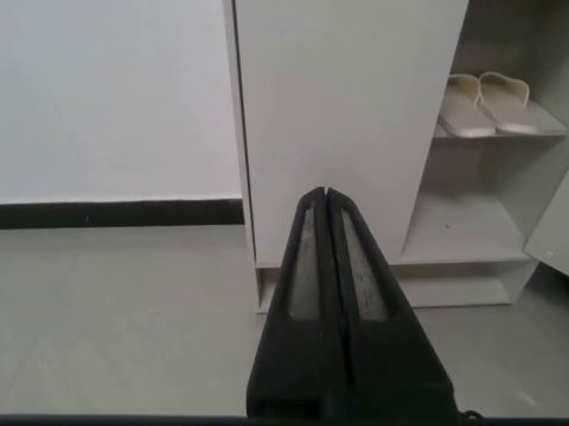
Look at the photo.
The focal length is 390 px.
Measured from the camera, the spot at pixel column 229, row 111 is 28 in away.
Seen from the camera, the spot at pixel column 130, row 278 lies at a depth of 30 in.
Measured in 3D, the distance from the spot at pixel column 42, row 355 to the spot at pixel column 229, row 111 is 20 in.
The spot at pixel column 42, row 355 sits 25 in from the camera.
